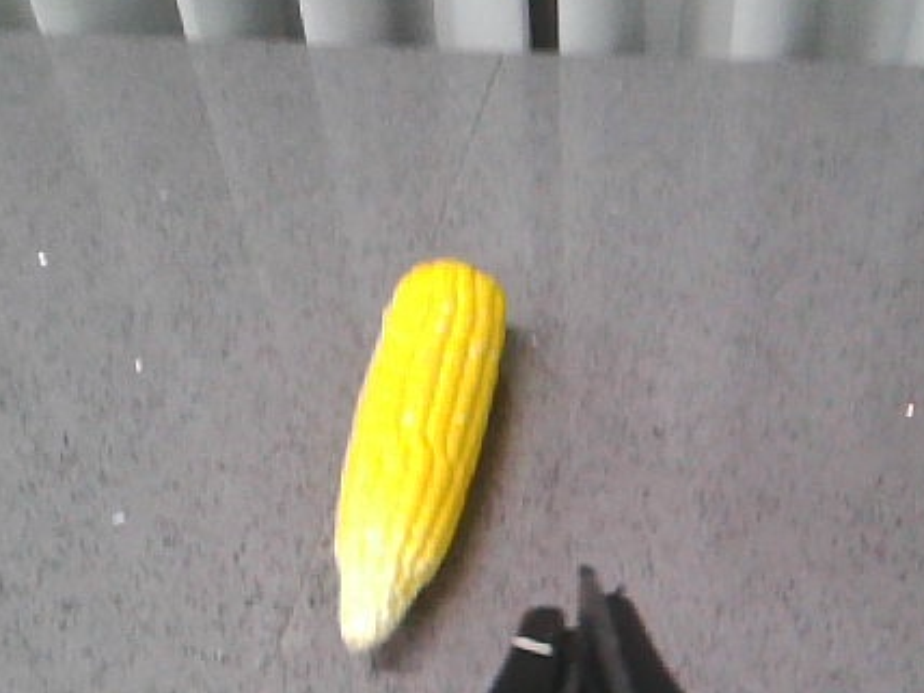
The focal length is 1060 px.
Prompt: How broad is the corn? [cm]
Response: ~4.4 cm

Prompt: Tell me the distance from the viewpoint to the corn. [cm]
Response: ~40.3 cm

